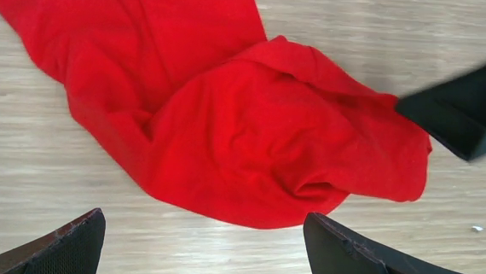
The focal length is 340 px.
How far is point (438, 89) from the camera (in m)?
0.236
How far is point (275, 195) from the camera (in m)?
0.342
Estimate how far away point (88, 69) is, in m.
0.325
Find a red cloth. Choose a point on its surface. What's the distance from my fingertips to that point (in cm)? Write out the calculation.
Where the fingertips would meet: at (207, 219), depth ≈ 14.9 cm
Red cloth: at (240, 127), depth ≈ 34.1 cm
Ahead = object depth - fingertip depth = 34.1 - 14.9 = 19.2 cm
Right of the fingertips ≈ 2.9 cm
Down from the fingertips ≈ -7.0 cm
Total distance = sqrt(ahead^2 + right^2 + down^2) = sqrt(19.2^2 + 2.9^2 + (-7.0)^2) = 20.6 cm
